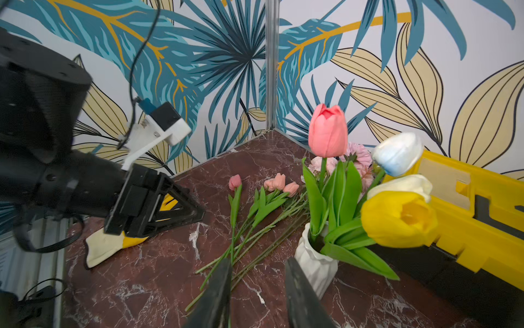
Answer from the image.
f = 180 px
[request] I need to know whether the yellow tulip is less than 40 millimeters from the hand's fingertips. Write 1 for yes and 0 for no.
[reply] 0
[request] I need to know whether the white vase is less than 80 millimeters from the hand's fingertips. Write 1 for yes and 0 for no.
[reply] 0
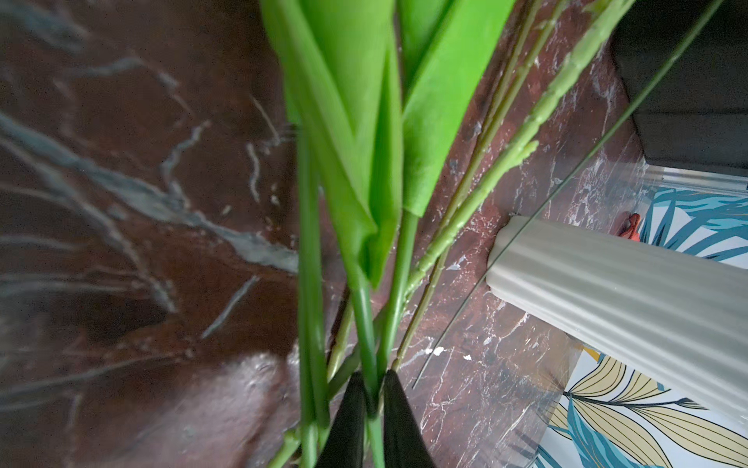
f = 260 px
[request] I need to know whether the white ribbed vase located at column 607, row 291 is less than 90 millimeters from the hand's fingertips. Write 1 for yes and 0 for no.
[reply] 0
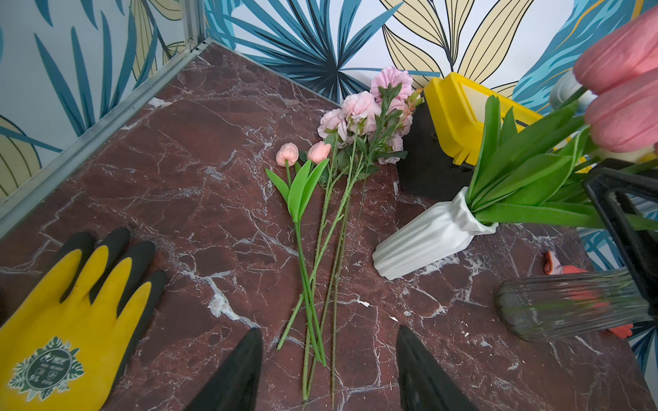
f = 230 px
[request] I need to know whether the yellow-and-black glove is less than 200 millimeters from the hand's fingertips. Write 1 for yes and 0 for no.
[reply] 0
